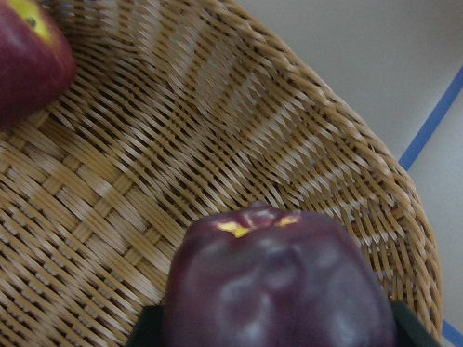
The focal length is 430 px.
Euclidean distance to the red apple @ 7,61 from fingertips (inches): 6
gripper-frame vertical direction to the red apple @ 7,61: up
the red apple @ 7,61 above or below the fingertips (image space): above
